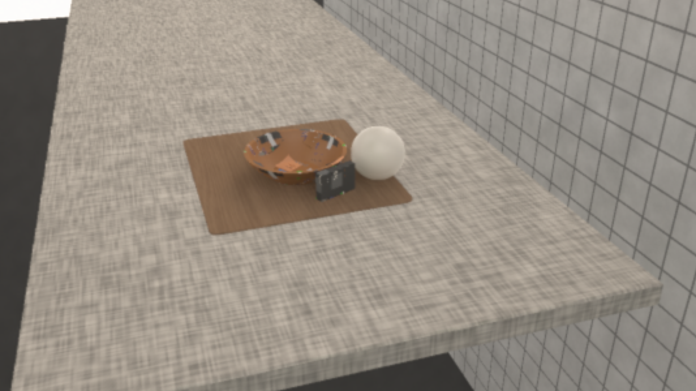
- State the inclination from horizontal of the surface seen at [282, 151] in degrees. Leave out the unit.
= 42
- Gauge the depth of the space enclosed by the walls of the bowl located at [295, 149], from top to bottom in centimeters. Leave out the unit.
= 3.1
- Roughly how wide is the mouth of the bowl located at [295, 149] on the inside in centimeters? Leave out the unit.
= 11.9
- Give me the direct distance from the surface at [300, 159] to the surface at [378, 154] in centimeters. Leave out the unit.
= 13.0
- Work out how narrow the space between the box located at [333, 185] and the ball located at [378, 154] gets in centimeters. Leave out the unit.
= 0.9
